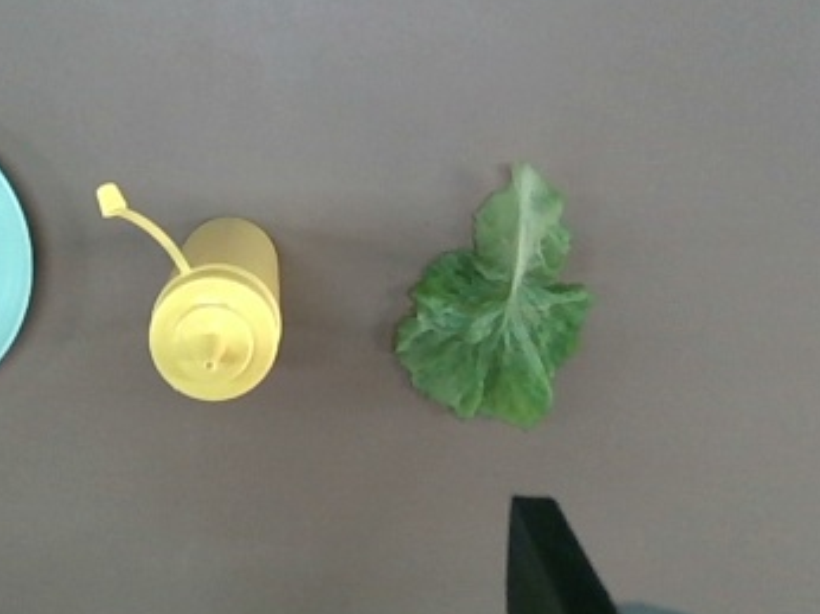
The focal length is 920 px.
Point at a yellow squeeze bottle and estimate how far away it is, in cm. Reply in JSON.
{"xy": [216, 321], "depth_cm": 42.5}
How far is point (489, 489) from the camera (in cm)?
61.8
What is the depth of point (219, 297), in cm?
43.0
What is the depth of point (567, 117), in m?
0.584
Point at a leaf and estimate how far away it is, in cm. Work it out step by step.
Position in the image: (484, 340)
Edge pixels: (454, 410), (549, 188)
Size in the image = √((549 − 454)² + (410 − 188)²) = 241 px
Actual size ≈ 15.5 cm
Depth = focal length × actual size / size in the image = 920 × 15.5 / 241 = 59.2 cm
